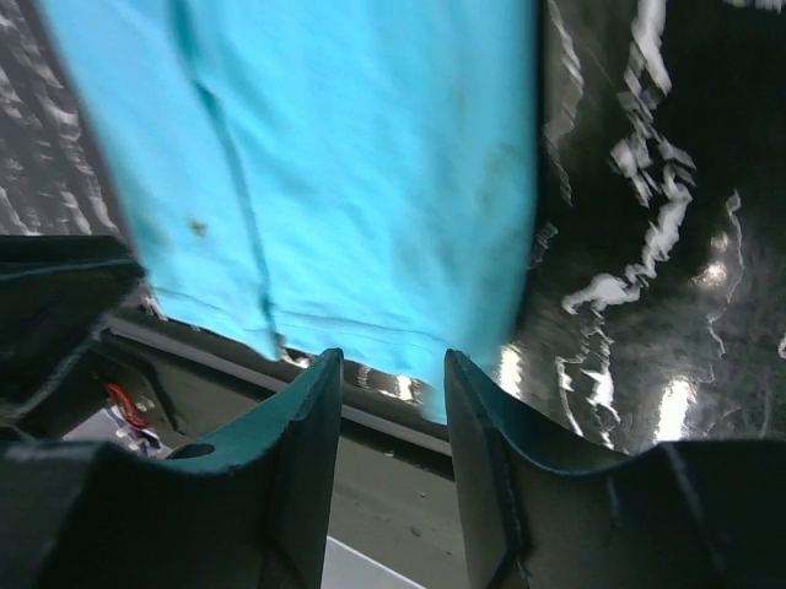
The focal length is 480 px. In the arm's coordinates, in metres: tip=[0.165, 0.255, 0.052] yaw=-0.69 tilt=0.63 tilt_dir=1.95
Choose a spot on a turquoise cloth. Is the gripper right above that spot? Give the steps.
Turquoise cloth: pixel (323, 160)
Where the gripper would land: (449, 304)
Offset right in the image ≈ -0.052 m
Offset up in the image ≈ 0.045 m
Image right, in the arm's axes = (cos(yaw), sin(yaw)) = (cos(-0.69), sin(-0.69)) = (0.771, -0.637)
Image up, in the arm's axes = (-sin(yaw), cos(yaw)) = (0.637, 0.771)
Move = offset right × image right + offset up × image up = -0.052 × (0.771, -0.637) + 0.045 × (0.637, 0.771) = (-0.011, 0.068) m
New position = tip + move = (0.165, 0.255) + (-0.011, 0.068) = (0.154, 0.323) m
Distance to move = √((-0.011)² + 0.068²) = 0.069 m
Lined up (within 0.02 m)? 0.069 ≥ 0.02, so no
